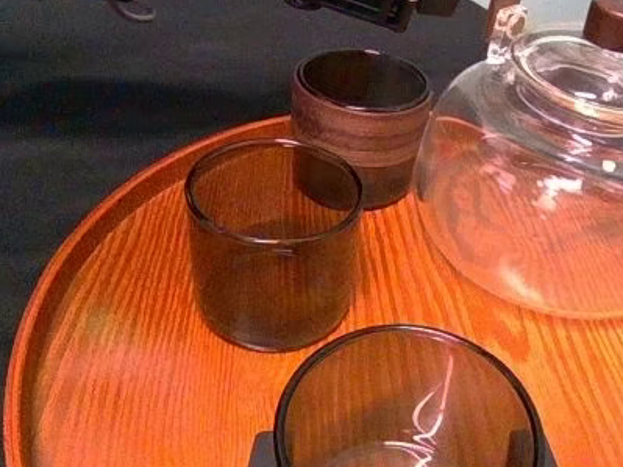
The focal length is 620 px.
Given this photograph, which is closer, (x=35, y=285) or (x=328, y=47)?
(x=35, y=285)

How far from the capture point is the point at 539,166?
244 millimetres

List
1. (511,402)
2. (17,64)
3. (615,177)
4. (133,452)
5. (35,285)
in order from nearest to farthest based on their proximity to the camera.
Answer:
1. (511,402)
2. (133,452)
3. (615,177)
4. (35,285)
5. (17,64)

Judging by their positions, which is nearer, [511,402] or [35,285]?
[511,402]

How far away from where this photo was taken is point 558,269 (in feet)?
0.83

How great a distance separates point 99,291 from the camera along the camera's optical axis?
0.27 m

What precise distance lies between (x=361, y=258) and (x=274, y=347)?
7.2 centimetres

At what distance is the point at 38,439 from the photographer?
216 mm

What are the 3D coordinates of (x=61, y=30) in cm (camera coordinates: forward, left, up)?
(48.3, 18.3, 14.9)

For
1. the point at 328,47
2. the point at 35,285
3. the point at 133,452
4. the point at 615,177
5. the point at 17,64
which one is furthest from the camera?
the point at 328,47

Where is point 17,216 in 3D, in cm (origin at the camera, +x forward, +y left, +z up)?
(31.5, 14.1, 0.8)

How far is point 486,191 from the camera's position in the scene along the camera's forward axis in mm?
257

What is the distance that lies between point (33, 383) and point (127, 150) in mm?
165

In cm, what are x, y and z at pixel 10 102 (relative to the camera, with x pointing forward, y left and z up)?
(39.9, 18.2, 7.9)

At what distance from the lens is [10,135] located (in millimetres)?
371

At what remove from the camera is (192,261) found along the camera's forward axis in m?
0.24

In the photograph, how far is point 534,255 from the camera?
0.835ft

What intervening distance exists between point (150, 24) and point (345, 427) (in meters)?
0.41

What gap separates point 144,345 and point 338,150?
0.418ft

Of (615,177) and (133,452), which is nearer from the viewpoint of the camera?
(133,452)

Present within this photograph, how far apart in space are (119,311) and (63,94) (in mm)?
204

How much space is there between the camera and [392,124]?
0.957 ft

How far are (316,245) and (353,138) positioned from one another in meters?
0.10
